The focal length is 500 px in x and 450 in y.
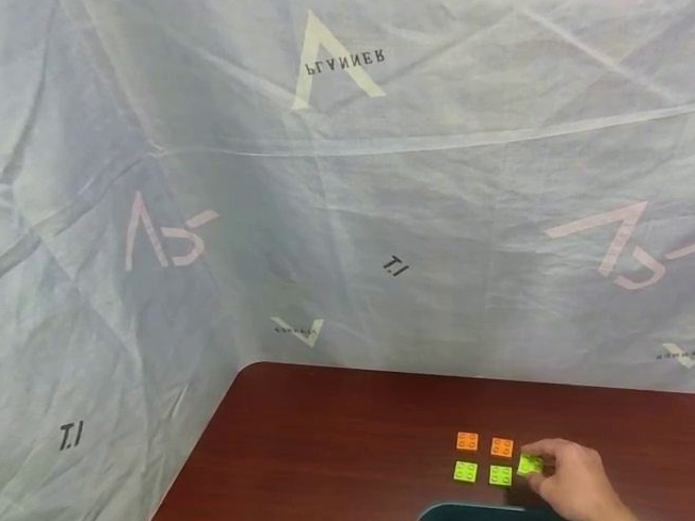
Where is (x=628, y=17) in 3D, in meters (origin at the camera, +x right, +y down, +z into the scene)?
(0.239, -0.230, 0.419)

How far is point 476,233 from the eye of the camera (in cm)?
59.3

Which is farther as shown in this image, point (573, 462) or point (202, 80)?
point (202, 80)

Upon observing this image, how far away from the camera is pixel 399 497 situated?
27.76 inches

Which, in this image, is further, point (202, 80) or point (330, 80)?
point (202, 80)

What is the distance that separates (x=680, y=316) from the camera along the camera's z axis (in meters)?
0.647

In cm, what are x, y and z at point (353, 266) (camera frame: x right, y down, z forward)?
(1.0, 0.9, 69.4)

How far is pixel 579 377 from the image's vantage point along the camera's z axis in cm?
78.3

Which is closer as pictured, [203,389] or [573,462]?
[573,462]

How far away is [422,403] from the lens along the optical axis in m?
0.863

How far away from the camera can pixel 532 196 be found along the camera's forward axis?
547mm

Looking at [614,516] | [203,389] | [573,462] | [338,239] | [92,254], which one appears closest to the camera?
[614,516]

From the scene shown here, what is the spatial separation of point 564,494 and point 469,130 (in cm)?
44.6

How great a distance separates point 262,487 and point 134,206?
0.478 m

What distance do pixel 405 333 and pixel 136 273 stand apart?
1.244ft

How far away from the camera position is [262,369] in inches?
38.60

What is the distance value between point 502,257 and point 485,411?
370 mm

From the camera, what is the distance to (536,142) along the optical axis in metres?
0.507

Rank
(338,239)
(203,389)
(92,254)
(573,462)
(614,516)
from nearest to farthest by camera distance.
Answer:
(614,516), (573,462), (92,254), (338,239), (203,389)

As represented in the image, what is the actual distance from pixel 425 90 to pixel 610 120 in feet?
0.605

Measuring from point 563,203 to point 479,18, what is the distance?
23.0 cm

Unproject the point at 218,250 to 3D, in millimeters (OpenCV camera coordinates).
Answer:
(-182, -14, 779)

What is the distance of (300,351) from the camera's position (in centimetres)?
91.9
